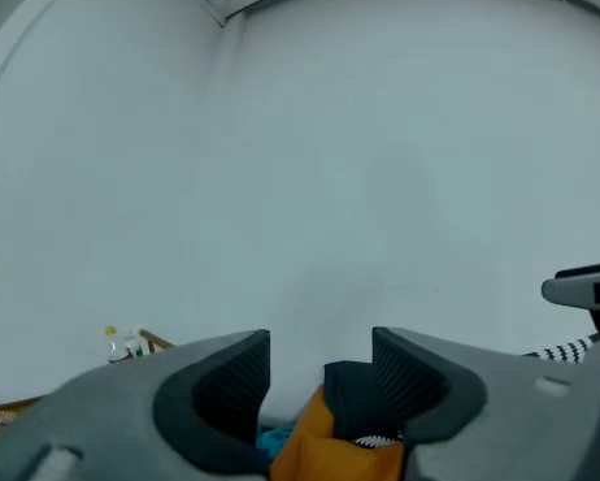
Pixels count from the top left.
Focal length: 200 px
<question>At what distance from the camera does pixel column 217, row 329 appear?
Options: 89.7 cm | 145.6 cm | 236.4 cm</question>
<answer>89.7 cm</answer>
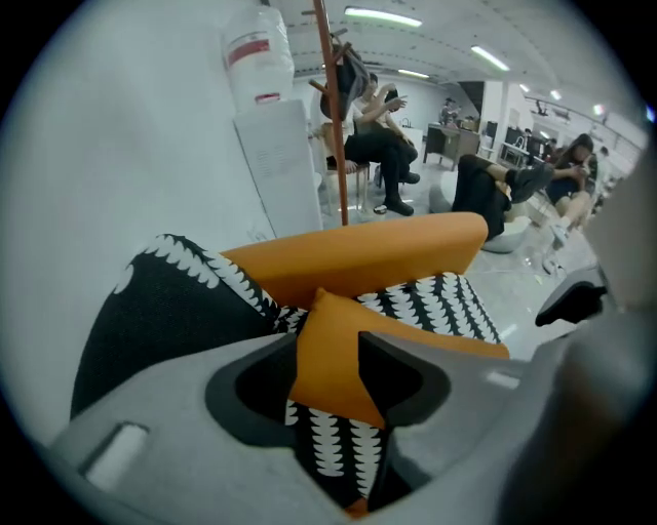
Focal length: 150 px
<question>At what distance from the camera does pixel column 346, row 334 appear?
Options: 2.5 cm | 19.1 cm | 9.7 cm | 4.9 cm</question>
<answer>19.1 cm</answer>
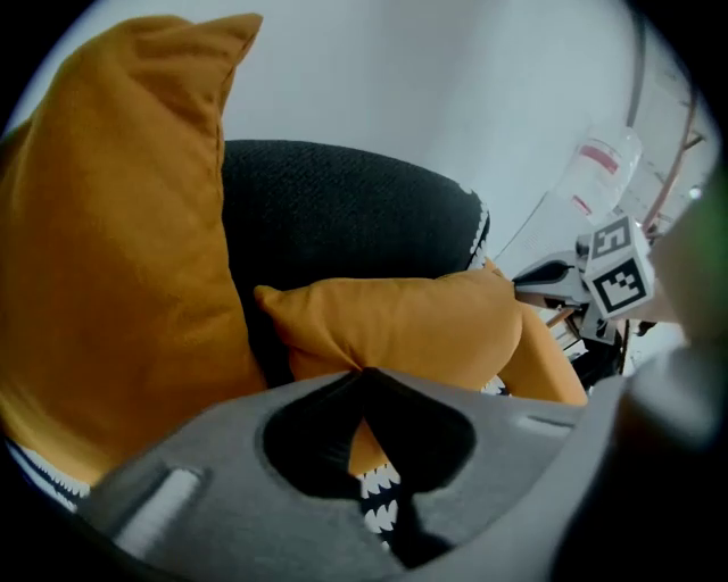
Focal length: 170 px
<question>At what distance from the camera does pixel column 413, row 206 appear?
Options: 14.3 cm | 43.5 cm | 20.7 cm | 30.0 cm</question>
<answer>20.7 cm</answer>
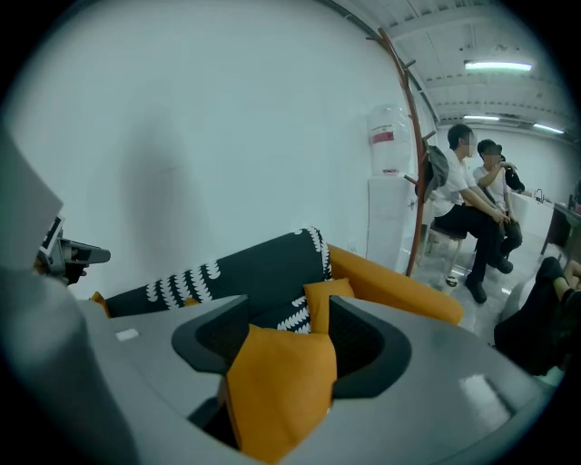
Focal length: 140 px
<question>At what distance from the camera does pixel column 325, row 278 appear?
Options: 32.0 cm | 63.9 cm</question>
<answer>63.9 cm</answer>
